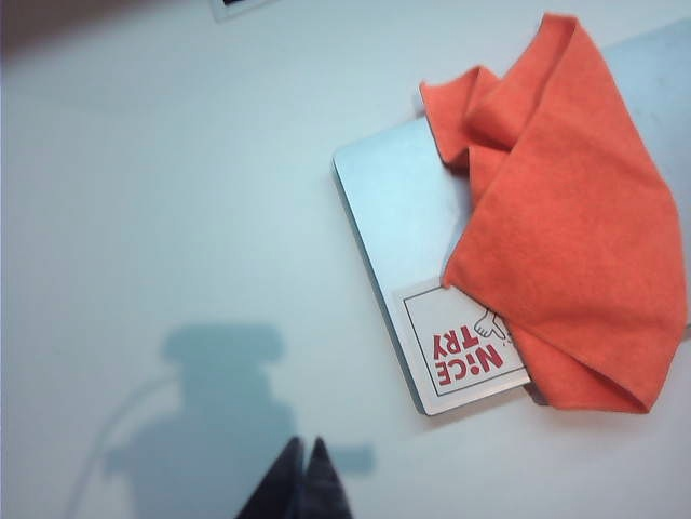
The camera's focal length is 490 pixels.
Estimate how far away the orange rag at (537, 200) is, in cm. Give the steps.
Real size ≈ 28.7 cm
Opposite edges: (472, 69), (643, 412)
Size in pixels = √((643 - 472)² + (412 - 69)²) = 383 px
Depth = focal length × real size / size in pixels = 490 × 28.7 / 383 = 36.7 cm
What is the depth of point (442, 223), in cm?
39.0
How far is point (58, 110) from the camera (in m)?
0.478
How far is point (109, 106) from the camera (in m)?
0.472
